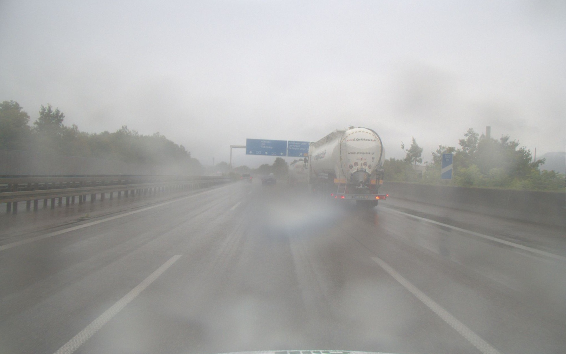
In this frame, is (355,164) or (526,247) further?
(355,164)

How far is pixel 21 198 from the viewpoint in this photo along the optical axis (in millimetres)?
15118

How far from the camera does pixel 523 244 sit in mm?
11385

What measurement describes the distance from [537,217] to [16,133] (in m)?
17.0

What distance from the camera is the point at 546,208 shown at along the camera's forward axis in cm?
1699

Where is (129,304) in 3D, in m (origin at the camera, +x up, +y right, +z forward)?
(-1.45, -1.85, 5.56)

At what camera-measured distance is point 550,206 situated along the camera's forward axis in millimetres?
16925

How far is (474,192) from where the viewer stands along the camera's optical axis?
2821 cm

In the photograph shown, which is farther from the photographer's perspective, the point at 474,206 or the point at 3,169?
the point at 474,206

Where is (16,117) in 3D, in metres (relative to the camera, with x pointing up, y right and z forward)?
(1.33, -6.61, 11.62)

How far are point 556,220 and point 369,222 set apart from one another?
295 inches

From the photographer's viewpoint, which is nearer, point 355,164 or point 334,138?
point 355,164

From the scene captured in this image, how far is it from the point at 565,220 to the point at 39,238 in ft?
51.8

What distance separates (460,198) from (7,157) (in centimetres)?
2394

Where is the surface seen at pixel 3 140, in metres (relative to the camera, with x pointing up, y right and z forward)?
(0.77, -6.85, 11.46)

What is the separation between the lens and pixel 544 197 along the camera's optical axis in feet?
57.5

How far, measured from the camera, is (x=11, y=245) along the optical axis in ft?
32.6

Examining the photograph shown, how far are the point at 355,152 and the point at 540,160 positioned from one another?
23040 mm

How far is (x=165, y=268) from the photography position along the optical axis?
7821 mm

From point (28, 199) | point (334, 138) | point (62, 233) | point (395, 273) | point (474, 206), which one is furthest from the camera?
point (474, 206)

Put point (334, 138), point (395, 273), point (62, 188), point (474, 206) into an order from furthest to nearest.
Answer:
point (474, 206) > point (334, 138) > point (62, 188) > point (395, 273)

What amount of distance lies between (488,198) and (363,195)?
10.8 m

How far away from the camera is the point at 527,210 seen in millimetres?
18240
